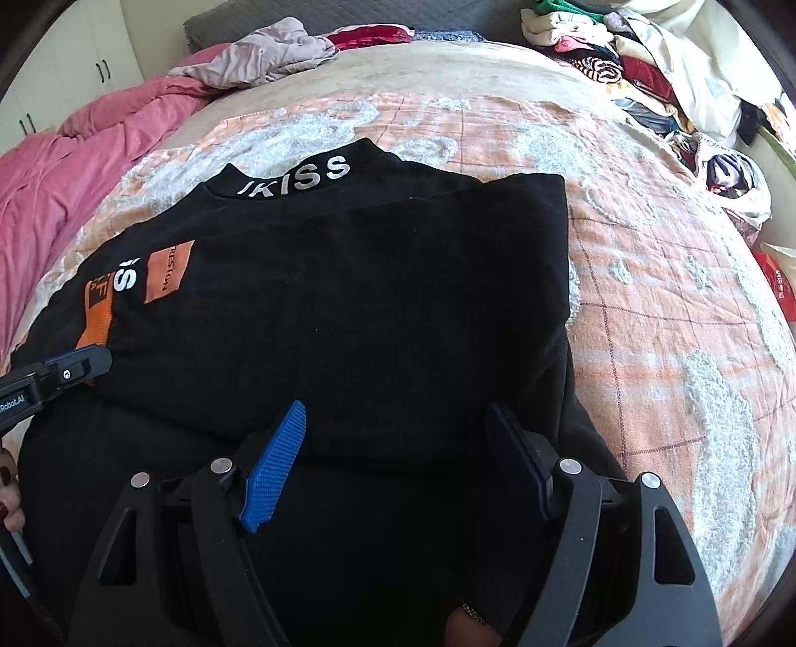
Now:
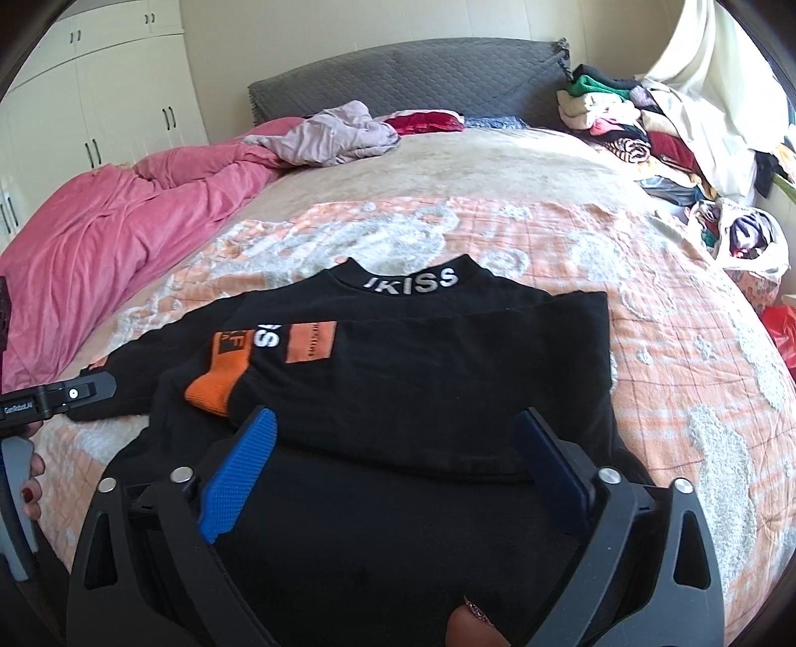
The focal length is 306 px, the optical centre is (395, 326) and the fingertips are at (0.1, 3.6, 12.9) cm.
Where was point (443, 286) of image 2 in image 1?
[329, 179]
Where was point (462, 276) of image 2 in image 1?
[356, 164]
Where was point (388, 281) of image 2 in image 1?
[265, 183]
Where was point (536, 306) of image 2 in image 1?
[455, 193]
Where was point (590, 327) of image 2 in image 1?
[537, 220]
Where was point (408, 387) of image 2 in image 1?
[253, 321]
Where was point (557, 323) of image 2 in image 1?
[485, 214]
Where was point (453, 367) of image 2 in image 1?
[320, 284]
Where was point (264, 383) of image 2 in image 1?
[124, 337]
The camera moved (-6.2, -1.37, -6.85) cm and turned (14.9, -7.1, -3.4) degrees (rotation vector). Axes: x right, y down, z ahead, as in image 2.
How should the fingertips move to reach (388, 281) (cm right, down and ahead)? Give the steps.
In image 1: (265, 183)
Lens distortion: too large to triangulate
Depth by eye: about 30.9 cm
Right of the camera = (x - centre x) * depth / focal length = (388 - 395) * 30.9 / 306 = -0.7 cm
Down from the camera = (y - centre y) * depth / focal length = (281 - 326) * 30.9 / 306 = -4.5 cm
Offset = (right, down, depth) - fingertips = (-0.7, -4.5, 30.9) - (0.1, 3.6, 12.9) = (-0.8, -8.1, 18.0) cm
Is that point where the fingertips would close? no
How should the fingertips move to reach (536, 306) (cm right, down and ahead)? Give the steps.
In image 1: (455, 193)
Lens distortion: too large to triangulate
Depth by eye: about 24.6 cm
Right of the camera: about 12.3 cm
Down from the camera: about -1.7 cm
Offset = (right, down, depth) - fingertips = (12.3, -1.7, 24.6) - (0.1, 3.6, 12.9) = (12.2, -5.3, 11.7) cm
Is that point where the fingertips would close? no
